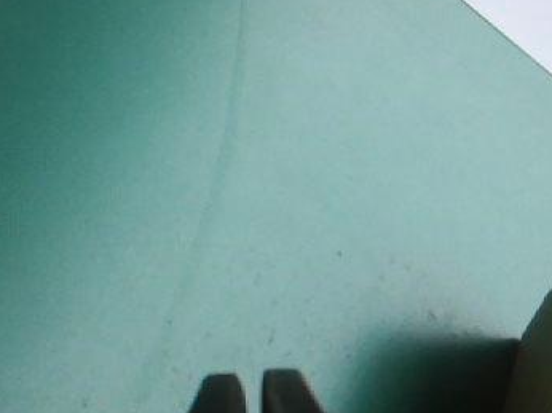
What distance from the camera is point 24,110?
37.4cm

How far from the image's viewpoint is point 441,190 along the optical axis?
49.9 cm

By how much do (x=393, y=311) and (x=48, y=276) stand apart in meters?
0.194

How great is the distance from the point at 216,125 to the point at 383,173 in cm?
11.2

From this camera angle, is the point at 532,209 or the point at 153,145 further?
the point at 532,209

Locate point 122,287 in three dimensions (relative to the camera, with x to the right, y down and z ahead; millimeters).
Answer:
(-72, 38, 365)

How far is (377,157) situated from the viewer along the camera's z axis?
18.96 inches

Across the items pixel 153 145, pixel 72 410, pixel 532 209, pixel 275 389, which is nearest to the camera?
pixel 275 389

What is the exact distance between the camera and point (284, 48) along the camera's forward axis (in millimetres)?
476

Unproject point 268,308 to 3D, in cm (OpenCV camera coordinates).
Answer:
(-0.4, 5.2, 40.2)

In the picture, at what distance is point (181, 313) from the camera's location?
0.375 meters

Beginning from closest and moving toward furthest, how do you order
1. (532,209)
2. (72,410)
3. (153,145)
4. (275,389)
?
(275,389) → (72,410) → (153,145) → (532,209)

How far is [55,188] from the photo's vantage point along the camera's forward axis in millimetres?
366

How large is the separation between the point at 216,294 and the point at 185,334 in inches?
1.07

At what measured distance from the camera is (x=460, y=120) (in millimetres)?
533

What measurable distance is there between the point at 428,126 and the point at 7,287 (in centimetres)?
29.2

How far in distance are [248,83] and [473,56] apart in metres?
0.195

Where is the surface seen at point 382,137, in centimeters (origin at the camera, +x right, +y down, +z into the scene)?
(6.5, -4.2, 49.0)

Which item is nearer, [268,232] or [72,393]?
[72,393]

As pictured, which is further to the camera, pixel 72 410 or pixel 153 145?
pixel 153 145

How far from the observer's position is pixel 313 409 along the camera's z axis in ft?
0.335

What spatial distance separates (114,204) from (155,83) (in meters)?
0.077

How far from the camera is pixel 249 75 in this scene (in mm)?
454
